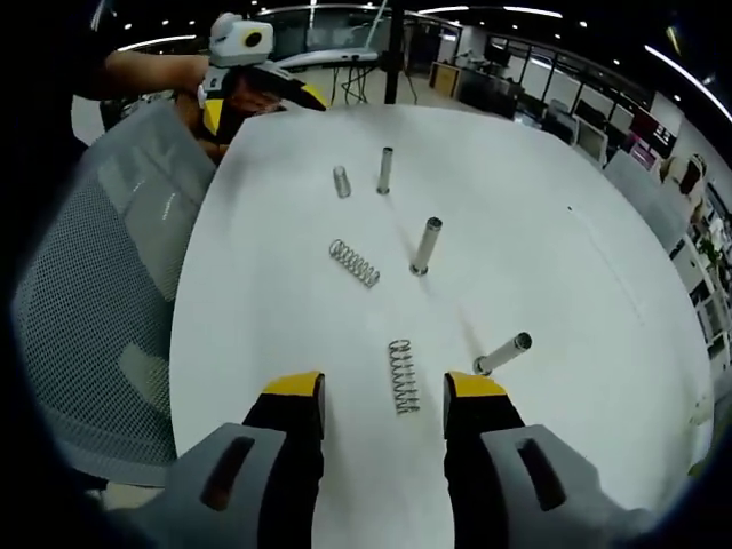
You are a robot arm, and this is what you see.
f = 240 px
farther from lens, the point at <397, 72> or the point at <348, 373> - the point at <397, 72>
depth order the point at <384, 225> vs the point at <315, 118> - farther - the point at <315, 118>
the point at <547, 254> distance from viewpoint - 25 centimetres
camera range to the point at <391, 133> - 41 centimetres
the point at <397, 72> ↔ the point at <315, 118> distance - 34 centimetres
